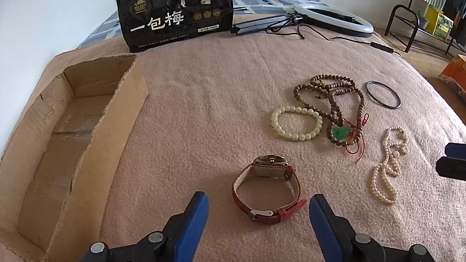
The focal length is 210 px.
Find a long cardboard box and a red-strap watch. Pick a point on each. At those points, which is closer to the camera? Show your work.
Long cardboard box: at (98, 104), depth ≈ 23.9 cm
Red-strap watch: at (268, 166), depth ≈ 18.3 cm
Compare the depths: 18.3 < 23.9
Closer to the camera: red-strap watch
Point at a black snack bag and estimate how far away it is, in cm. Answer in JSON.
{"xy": [174, 6], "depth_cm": 32.9}
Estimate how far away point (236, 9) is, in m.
0.575
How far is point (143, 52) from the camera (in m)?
0.351
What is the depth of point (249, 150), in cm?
21.4
